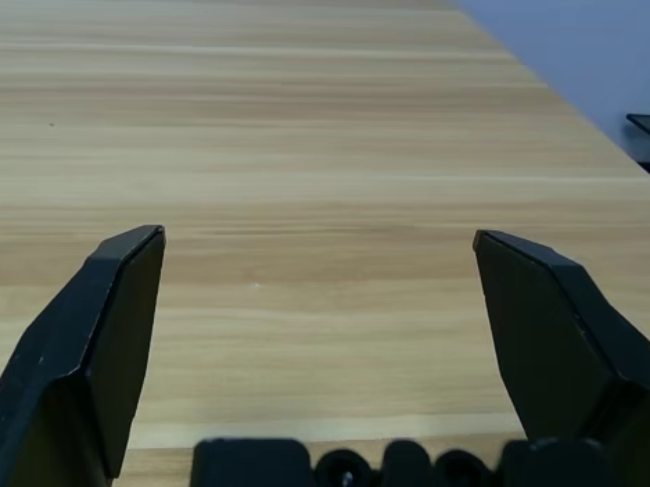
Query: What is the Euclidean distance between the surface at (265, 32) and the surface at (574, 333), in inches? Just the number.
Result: 17.6
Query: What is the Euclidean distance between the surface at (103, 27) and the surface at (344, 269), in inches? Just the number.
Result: 13.8
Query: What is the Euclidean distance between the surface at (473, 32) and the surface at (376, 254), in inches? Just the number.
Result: 13.7
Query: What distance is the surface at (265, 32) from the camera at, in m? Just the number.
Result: 0.480
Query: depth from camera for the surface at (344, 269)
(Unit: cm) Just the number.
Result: 26.0
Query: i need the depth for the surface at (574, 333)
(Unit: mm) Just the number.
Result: 93
